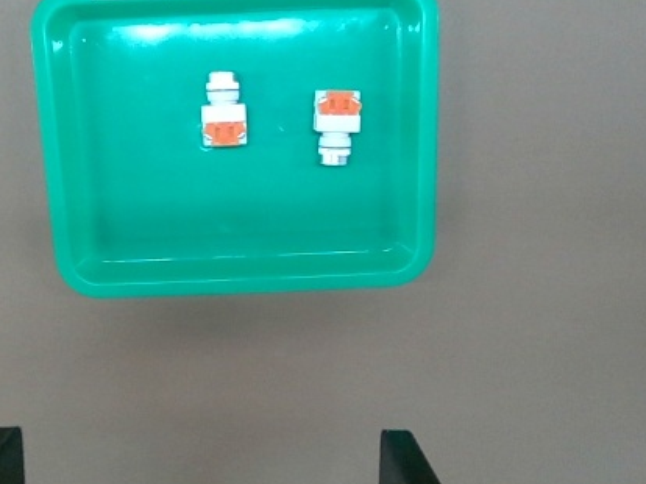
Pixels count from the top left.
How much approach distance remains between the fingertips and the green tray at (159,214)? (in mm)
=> 390 millimeters
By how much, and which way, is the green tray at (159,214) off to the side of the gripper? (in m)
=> 0.065 meters left
